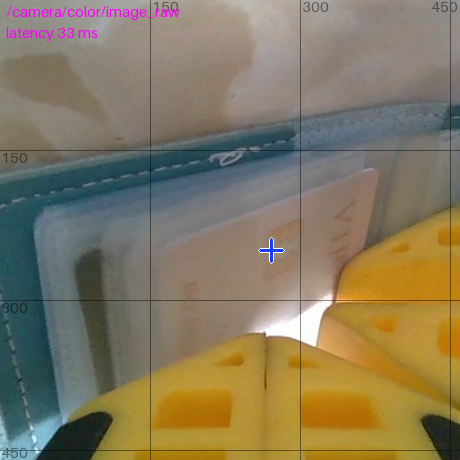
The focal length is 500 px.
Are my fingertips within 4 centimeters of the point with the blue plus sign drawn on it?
yes
